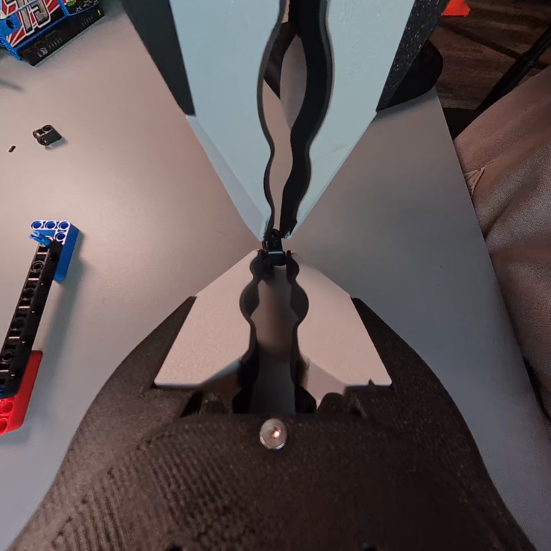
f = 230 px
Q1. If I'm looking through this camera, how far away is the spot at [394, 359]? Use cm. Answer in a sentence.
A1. Seen from the camera, the spot at [394, 359] lies at a depth of 7.1 cm.

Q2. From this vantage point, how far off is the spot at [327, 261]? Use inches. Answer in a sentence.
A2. The spot at [327, 261] is at a depth of 6.6 in.

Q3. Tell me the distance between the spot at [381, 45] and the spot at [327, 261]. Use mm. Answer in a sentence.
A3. The segment joining the spot at [381, 45] and the spot at [327, 261] has a length of 117 mm.

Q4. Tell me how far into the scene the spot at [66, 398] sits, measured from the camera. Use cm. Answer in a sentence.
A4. The distance between the lens and the spot at [66, 398] is 12.6 cm.

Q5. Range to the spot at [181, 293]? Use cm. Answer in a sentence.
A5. Along the camera's viewing axis, the spot at [181, 293] is 15.1 cm out.

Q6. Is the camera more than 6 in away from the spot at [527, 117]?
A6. yes

